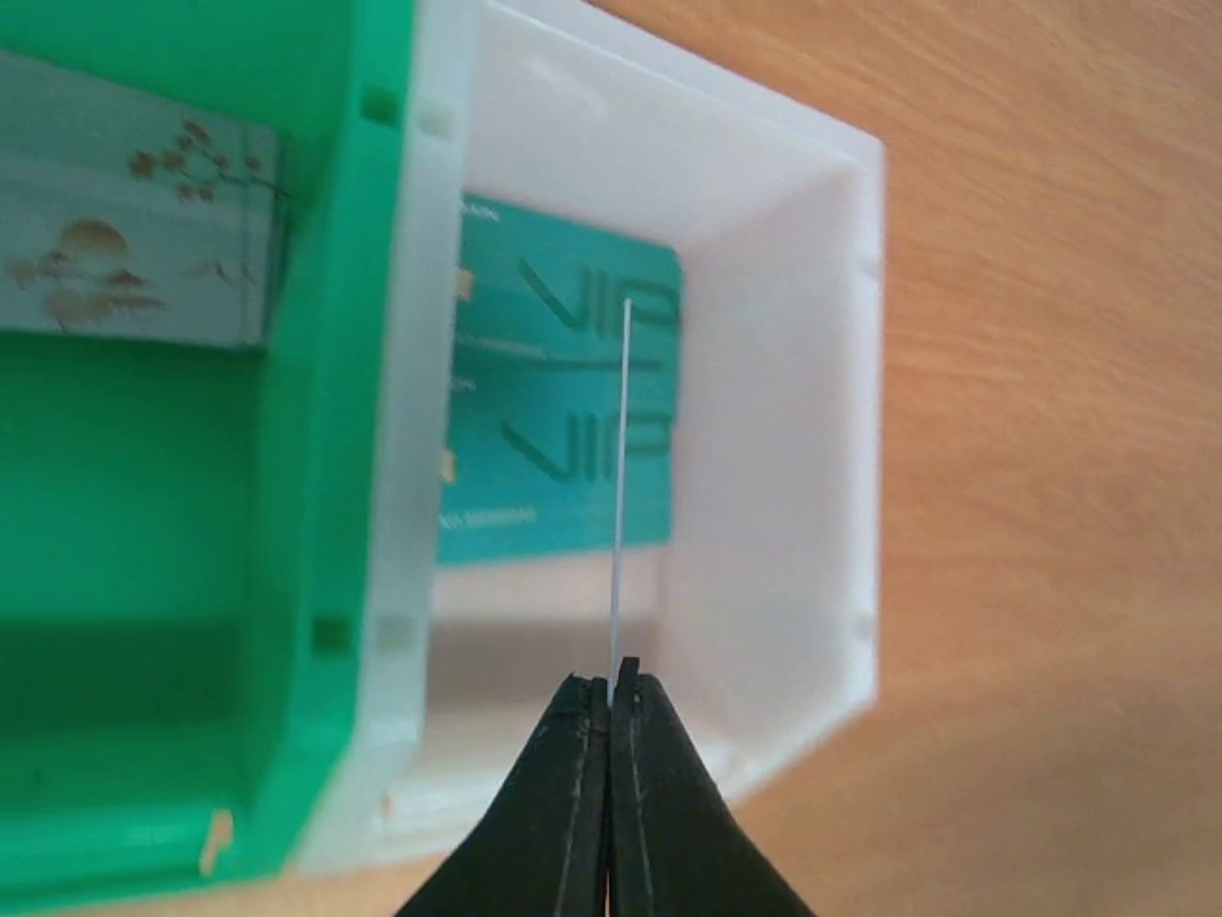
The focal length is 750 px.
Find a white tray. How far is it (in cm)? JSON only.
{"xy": [802, 478], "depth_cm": 19.2}
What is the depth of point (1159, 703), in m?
0.39
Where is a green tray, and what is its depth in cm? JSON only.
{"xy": [354, 383], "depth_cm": 12.1}
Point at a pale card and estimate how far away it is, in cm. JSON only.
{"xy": [134, 239], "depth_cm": 16.2}
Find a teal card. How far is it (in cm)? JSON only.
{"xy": [554, 411], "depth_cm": 21.5}
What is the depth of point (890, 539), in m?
0.30
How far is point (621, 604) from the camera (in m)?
0.23
